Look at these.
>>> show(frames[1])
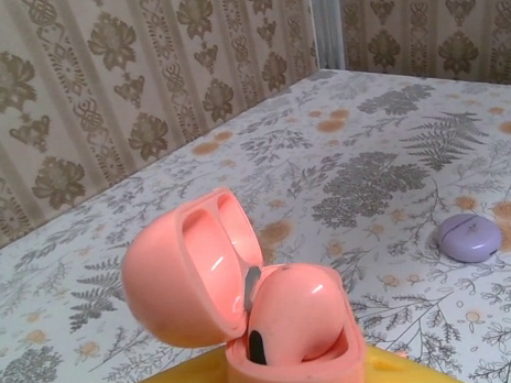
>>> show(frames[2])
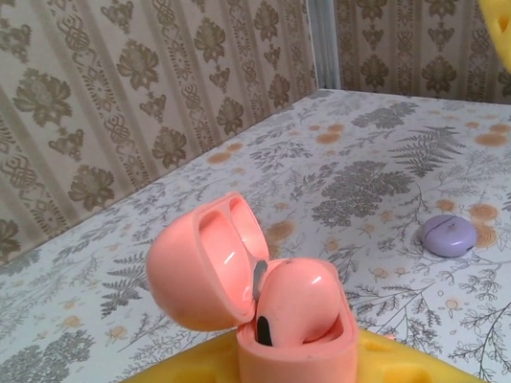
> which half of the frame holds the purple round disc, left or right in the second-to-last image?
right
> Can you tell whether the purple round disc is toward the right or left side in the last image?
right
